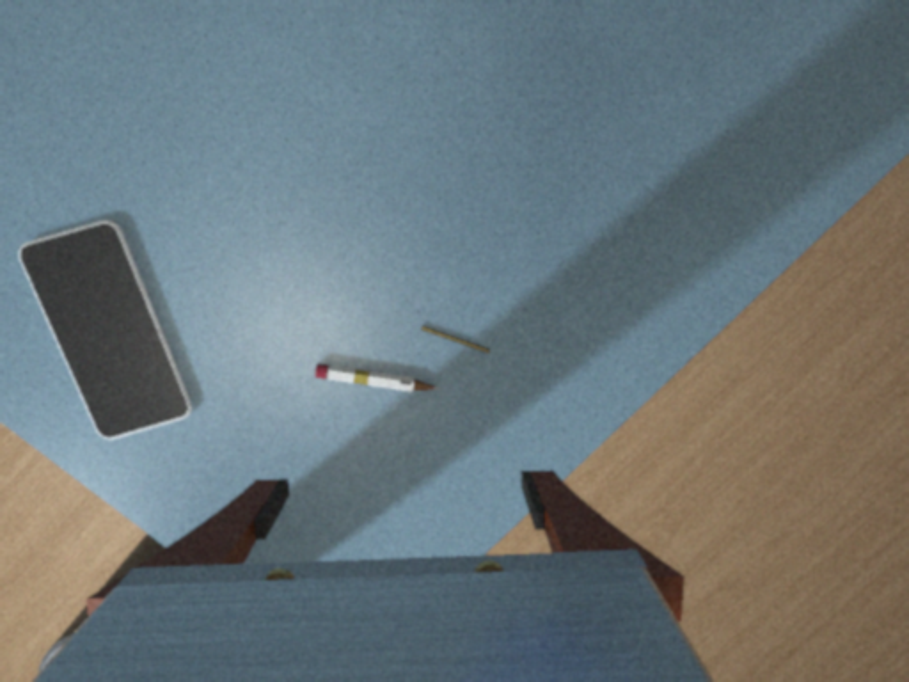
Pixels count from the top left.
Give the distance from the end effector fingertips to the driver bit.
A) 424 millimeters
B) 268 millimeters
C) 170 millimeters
B
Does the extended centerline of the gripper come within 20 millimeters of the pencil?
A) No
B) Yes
A
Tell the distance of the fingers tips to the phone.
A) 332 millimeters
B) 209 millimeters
A
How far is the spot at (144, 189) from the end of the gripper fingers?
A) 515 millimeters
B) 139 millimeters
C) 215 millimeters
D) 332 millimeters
D
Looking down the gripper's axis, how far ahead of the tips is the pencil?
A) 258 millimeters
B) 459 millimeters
A
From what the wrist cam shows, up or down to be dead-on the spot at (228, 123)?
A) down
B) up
B
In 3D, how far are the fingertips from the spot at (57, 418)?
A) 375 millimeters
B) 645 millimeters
A
